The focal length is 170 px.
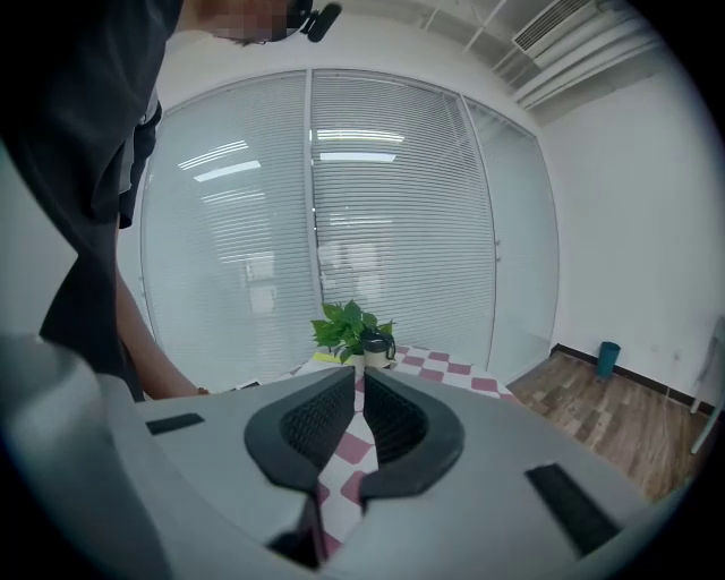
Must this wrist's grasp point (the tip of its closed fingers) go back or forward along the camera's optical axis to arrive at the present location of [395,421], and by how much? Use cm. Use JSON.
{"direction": "back", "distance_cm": 3.3}

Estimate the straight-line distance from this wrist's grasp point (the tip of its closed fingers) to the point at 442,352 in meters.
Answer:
0.695

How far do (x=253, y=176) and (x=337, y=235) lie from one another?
525 mm

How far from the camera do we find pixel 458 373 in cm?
51.7

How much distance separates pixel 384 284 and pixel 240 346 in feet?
2.651

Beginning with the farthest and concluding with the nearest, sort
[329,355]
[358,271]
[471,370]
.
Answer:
[358,271], [329,355], [471,370]

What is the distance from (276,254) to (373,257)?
453 millimetres

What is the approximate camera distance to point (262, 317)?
2.501 ft

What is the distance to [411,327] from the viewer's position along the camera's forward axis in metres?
0.883

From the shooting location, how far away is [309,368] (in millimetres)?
609

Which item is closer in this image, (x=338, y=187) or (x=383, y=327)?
(x=383, y=327)

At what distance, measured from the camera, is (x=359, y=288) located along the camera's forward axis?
81.5 cm

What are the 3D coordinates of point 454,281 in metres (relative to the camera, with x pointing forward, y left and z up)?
(0.897, -0.518, 0.031)

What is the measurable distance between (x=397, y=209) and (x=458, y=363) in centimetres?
74.3

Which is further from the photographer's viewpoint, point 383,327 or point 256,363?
point 256,363

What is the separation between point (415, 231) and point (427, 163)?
0.417 m

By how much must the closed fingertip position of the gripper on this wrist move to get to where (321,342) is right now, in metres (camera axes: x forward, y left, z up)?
(0.431, 0.128, -0.129)

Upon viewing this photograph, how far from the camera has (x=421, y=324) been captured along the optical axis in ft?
2.921

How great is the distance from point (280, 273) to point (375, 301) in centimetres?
47.4

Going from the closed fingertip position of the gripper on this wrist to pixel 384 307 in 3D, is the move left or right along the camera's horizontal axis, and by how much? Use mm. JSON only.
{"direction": "right", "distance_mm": 116}

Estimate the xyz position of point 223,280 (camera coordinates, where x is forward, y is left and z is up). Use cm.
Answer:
(70.8, 68.1, 3.2)

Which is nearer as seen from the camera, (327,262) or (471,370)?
(471,370)

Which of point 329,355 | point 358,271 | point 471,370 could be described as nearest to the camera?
point 471,370

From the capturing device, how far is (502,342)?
40.36 inches

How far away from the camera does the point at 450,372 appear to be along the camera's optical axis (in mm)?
530

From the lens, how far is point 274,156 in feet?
2.214

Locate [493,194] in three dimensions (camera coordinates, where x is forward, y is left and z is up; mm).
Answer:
(886, -858, 610)
